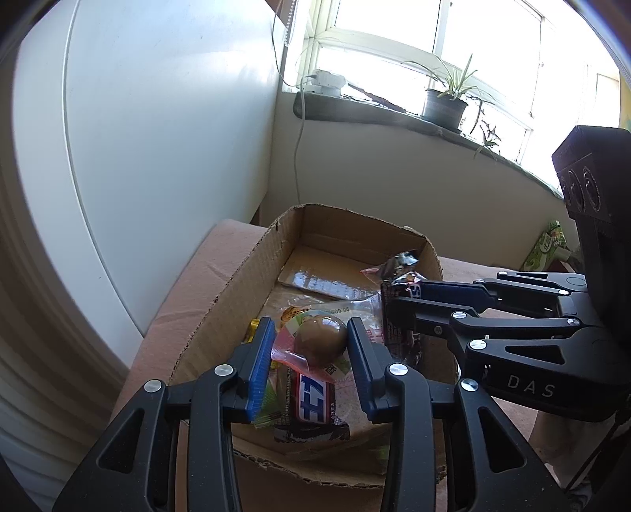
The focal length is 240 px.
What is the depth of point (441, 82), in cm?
53.5
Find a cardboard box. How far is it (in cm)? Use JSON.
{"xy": [327, 242], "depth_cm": 31.0}
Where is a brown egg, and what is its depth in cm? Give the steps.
Position in the image: (320, 336)
Opposite edges: (320, 314), (320, 368)
Apparent size = 368 - 314 = 54 px
Real size ~ 2.7 cm
Depth = focal length * real size / apparent size = 240 * 2.7 / 54 = 12.0 cm
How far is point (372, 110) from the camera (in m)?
0.562
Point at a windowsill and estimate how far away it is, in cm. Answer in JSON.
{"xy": [320, 107], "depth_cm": 56.8}
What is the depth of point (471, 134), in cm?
51.7
